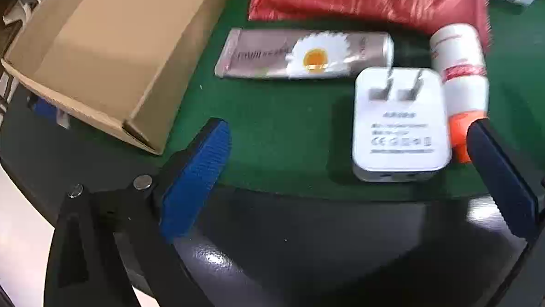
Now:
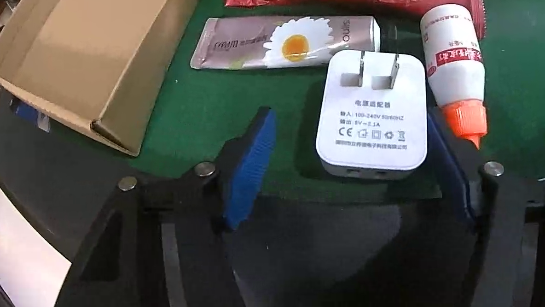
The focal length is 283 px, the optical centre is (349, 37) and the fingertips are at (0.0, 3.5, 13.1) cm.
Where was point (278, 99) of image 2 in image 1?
[302, 109]
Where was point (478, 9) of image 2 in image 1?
[485, 28]
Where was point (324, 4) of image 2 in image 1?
[342, 20]
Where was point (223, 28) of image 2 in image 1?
[246, 39]
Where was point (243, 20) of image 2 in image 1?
[265, 32]
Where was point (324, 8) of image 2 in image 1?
[342, 24]
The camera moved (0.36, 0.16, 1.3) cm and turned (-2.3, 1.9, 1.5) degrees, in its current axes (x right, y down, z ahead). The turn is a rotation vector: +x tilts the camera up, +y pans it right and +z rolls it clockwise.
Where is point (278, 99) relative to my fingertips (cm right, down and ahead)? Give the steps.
Same point in image 1: (302, 109)
Lens distortion: too large to triangulate
Estimated depth ≈ 12.8 cm
Right of the camera = (x - centre x) * depth / focal length = (278 - 349) * 12.8 / 283 = -3.2 cm
Down from the camera = (y - centre y) * depth / focal length = (99 - 37) * 12.8 / 283 = 2.8 cm
Offset = (right, down, depth) - fingertips = (-3.2, 2.8, 12.8) - (0.0, 3.5, 13.1) = (-3.2, -0.7, -0.3) cm
If I closed now, would that point be between the fingertips? maybe
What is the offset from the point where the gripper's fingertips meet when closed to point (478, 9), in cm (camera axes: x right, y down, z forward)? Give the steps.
Same point in image 1: (485, 28)
Lens distortion: too large to triangulate
Estimated depth ≈ 15.4 cm
Right of the camera ≈ 7.7 cm
Down from the camera ≈ -1.7 cm
Offset = (right, down, depth) - fingertips = (7.7, -1.7, 15.4) - (0.0, 3.5, 13.1) = (7.7, -5.2, 2.3) cm
If I closed now, would that point be between the fingertips? no
